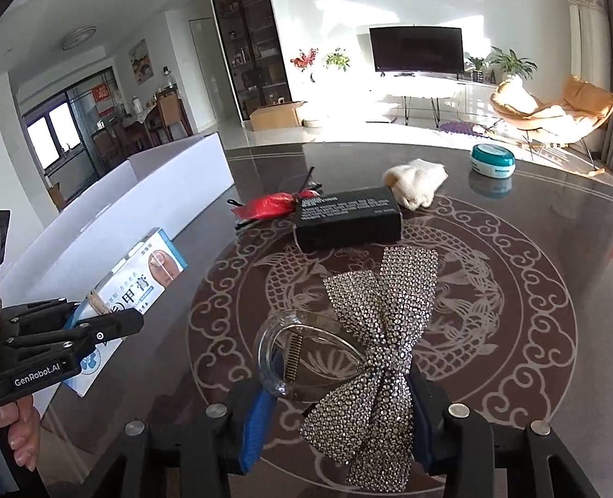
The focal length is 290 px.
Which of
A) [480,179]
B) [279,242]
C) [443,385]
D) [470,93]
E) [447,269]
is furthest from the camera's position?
[470,93]

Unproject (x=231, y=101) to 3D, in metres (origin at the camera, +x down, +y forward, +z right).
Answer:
(-2.412, 4.097, -1.242)

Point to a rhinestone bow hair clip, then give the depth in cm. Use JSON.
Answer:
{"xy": [377, 335], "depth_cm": 10.4}

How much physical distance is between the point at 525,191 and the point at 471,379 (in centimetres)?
30.2

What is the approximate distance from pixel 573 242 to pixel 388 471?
31.7 cm

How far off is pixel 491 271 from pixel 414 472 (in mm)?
181

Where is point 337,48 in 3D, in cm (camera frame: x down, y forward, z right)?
(-210.1, 243.1, 25.8)

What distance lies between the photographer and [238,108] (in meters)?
3.316

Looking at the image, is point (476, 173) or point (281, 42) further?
point (281, 42)

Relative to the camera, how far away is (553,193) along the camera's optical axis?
0.963ft

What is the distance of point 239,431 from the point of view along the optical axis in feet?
0.224

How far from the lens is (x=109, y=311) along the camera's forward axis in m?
0.169

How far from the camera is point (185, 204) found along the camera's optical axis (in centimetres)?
39.8

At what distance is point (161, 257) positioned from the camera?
0.668 feet

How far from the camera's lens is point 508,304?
18.6cm

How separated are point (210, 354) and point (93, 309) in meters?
0.104

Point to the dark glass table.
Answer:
(539, 289)

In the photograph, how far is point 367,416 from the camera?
8.6cm

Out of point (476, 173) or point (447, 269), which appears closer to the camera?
point (447, 269)
